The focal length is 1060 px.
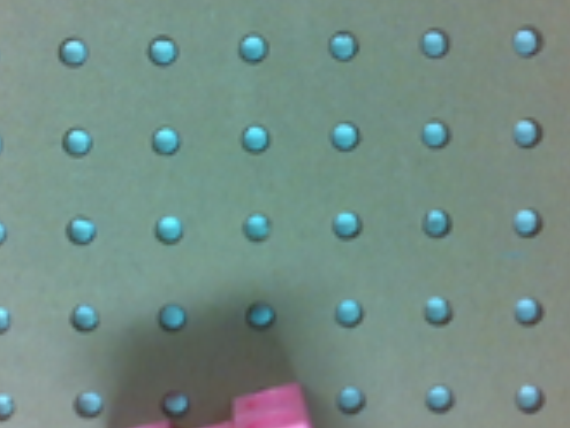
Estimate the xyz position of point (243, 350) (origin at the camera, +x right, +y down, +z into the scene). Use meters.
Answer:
(-0.012, 0.039, 0.303)

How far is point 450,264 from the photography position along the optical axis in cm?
30.3

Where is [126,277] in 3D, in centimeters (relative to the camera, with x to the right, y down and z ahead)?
(-4.5, 1.8, 30.0)

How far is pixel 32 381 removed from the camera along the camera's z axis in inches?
11.91

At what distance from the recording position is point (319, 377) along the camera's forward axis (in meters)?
0.305

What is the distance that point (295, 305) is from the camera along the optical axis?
30.2 cm

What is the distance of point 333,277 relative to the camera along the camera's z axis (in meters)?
0.302

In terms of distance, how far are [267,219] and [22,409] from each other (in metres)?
0.089

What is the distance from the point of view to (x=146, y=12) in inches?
11.50

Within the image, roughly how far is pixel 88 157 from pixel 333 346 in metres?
0.088

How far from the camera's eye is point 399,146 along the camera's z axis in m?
0.298

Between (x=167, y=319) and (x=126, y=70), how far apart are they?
72mm

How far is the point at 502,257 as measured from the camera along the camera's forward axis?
0.303 m

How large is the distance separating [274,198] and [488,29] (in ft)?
0.247

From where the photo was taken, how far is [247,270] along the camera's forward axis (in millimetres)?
301

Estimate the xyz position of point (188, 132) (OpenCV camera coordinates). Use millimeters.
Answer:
(-27, -23, 296)

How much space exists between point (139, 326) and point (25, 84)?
0.076m

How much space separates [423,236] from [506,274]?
0.084 ft
